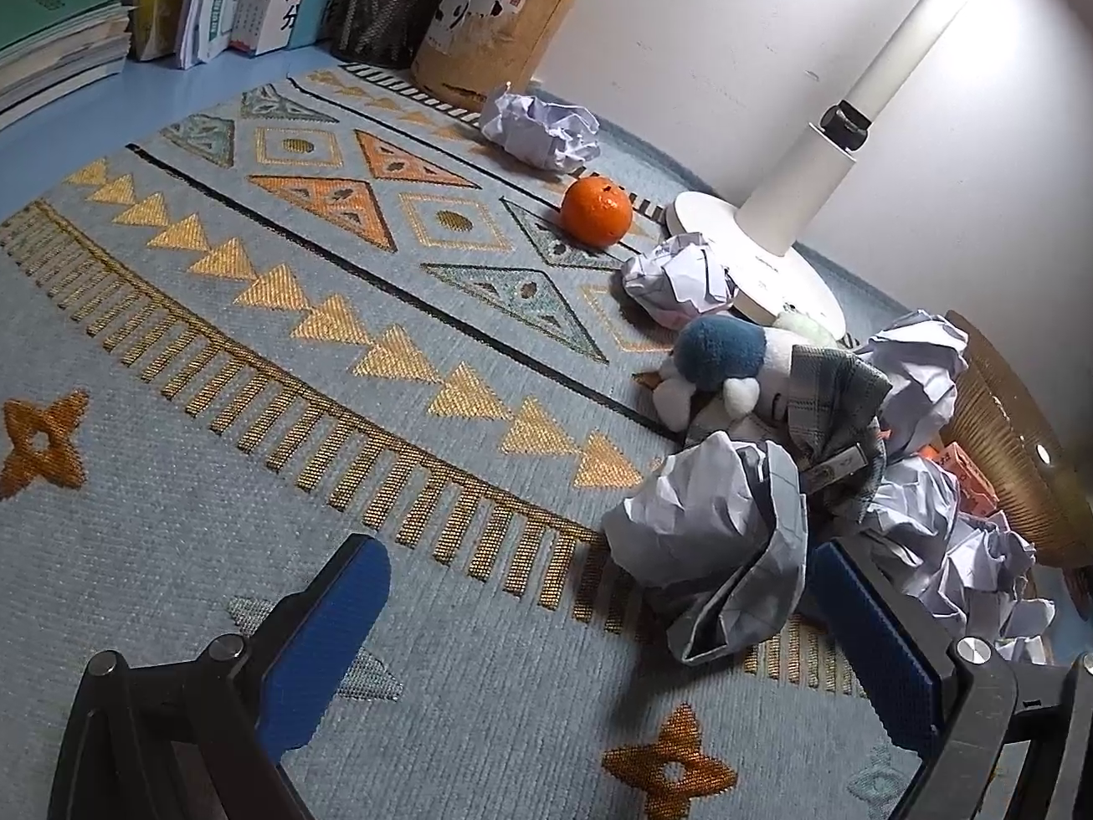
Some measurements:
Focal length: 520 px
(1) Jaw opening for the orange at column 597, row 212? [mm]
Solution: 39
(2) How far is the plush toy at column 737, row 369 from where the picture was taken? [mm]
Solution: 187
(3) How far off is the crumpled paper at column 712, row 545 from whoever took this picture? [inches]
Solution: 5
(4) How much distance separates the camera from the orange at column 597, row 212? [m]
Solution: 0.25
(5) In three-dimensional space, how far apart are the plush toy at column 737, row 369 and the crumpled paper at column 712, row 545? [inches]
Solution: 3
